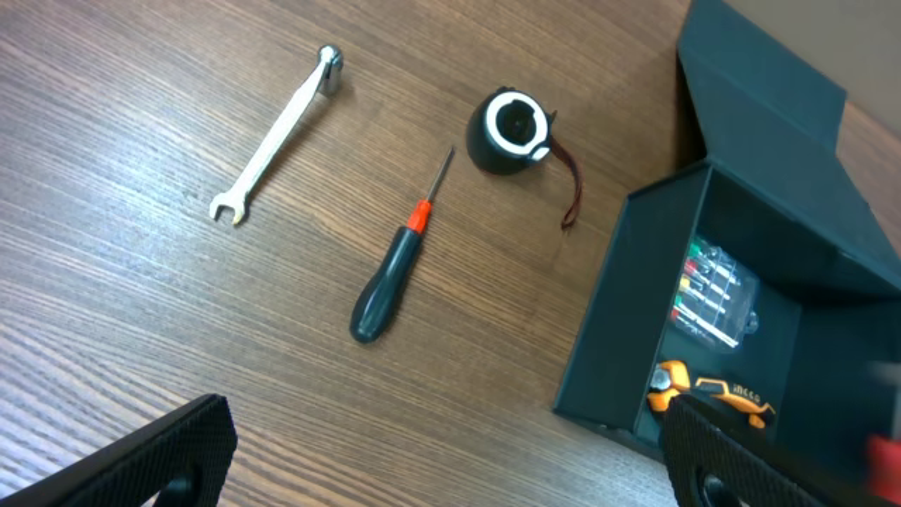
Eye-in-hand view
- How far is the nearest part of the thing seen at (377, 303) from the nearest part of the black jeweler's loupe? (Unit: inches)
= 0.8
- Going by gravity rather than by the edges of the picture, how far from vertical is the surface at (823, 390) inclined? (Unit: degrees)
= 4
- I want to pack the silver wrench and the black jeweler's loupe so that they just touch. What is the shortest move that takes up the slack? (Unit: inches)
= 3.5
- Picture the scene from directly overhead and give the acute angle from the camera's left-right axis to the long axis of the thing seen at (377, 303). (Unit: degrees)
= 64
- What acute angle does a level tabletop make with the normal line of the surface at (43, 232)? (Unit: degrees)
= 90
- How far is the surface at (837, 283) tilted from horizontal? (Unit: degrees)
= 88
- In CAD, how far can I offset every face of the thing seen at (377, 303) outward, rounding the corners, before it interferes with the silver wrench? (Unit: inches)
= 3.2
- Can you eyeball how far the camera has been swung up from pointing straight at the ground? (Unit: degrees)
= 20
